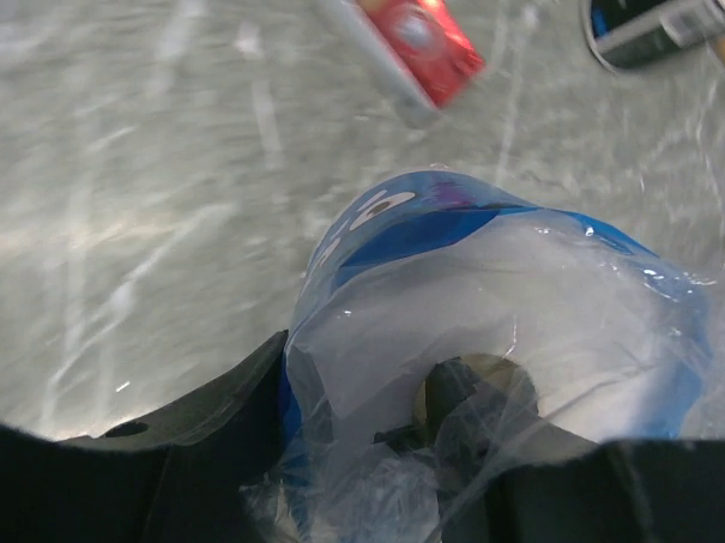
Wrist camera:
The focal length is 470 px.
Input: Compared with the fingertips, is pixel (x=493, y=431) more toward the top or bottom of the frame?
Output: Bottom.
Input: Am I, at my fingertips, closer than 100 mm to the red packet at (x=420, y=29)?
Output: No.
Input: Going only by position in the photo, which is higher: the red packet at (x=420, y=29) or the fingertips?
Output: The red packet at (x=420, y=29).
